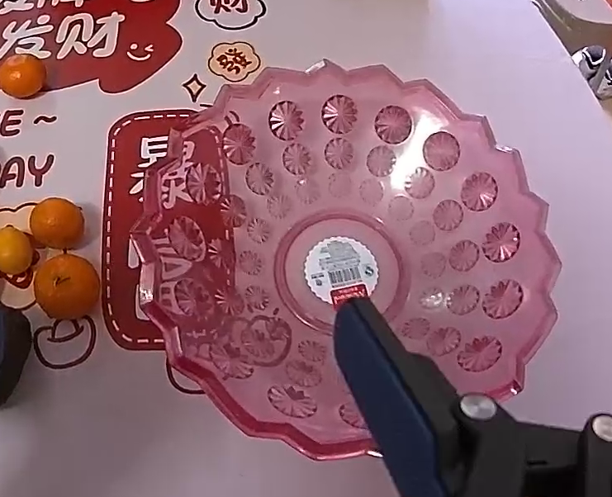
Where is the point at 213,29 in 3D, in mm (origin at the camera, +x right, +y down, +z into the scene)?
(-88, -222, 473)

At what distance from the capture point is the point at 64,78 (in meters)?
0.420

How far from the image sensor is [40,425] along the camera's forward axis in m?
0.284

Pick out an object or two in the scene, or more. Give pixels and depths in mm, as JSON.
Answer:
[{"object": "pink bowl", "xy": [481, 177], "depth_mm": 365}]

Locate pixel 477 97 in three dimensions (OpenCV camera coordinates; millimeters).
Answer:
(180, -142, 476)

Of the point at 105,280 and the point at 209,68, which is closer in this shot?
the point at 105,280

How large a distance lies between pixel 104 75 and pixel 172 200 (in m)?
0.204

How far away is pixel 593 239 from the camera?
0.418 metres

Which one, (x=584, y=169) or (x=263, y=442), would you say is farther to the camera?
(x=584, y=169)

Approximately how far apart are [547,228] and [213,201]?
29.1cm

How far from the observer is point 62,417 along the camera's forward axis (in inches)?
11.45

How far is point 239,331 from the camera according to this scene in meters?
0.316

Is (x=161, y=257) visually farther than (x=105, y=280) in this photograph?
No

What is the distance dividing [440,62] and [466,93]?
4.6cm

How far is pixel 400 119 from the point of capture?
0.381 metres

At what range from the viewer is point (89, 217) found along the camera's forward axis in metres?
0.359

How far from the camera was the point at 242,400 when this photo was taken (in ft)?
0.835

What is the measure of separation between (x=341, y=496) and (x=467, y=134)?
0.877ft
